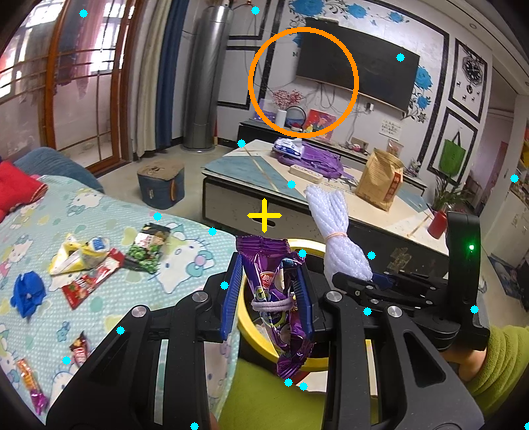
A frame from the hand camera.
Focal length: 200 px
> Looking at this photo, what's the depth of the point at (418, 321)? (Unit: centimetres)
9.8 cm
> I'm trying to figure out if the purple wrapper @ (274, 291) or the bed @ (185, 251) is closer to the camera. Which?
The purple wrapper
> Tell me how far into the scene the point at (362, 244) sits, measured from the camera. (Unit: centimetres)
76.2 cm
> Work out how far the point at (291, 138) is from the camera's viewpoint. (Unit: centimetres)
182.8 cm
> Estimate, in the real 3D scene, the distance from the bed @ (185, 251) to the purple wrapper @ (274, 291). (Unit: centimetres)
19.7 cm
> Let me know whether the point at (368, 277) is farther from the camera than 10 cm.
Yes
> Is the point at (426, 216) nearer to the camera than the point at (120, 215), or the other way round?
The point at (120, 215)
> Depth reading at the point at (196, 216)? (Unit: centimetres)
125.4 cm
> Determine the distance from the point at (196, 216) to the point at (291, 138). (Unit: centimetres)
115.7 cm
